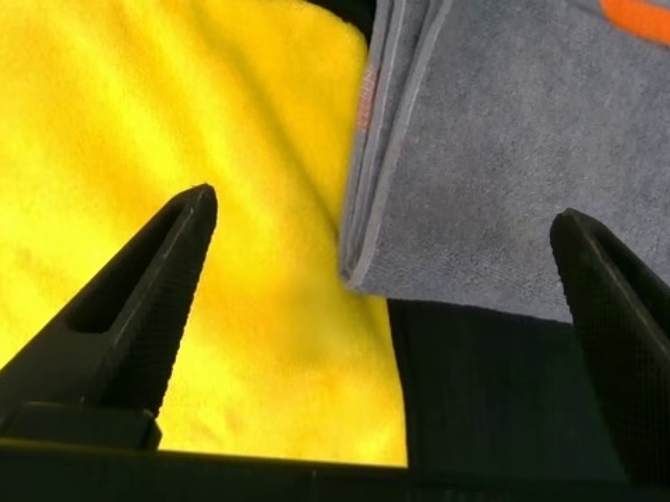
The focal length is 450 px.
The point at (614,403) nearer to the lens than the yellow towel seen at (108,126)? Yep.
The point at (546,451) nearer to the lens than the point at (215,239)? Nope.
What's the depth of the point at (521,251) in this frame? 23.1 centimetres.
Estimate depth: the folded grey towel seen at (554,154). 22.7 centimetres.
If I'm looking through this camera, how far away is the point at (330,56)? 22.0 centimetres.
